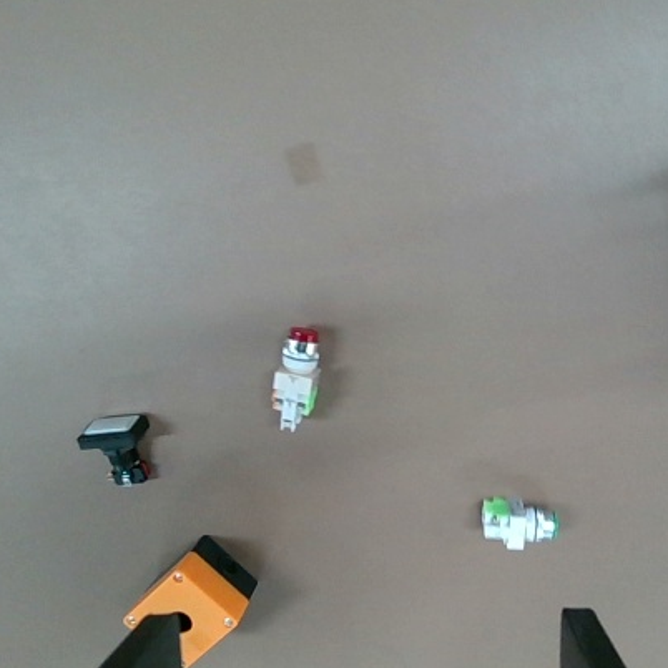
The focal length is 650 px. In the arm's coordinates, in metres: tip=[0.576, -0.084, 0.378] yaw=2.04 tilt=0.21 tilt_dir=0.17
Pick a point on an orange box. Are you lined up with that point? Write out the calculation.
Orange box: at (205, 587)
Where the gripper would land: (430, 326)
Gap right in the picture ≈ -0.194 m
Gap up in the picture ≈ -0.212 m
Picture right, in the arm's axes = (cos(yaw), sin(yaw)) = (cos(2.04), sin(2.04)) = (-0.452, 0.892)
Picture up, in the arm's axes = (-sin(yaw), cos(yaw)) = (-0.892, -0.452)
Move = gap right · picture right + gap up · picture up = -0.194 · (-0.452, 0.892) + (-0.212) · (-0.892, -0.452) = (0.277, -0.077) m
Goal = tip + move = (0.576, -0.084) + (0.277, -0.077) = (0.853, -0.161) m
Length of the move = √(0.277² + (-0.077)²) = 0.288 m
Lined up (within 0.02 m)? 0.288 ≥ 0.02, so no
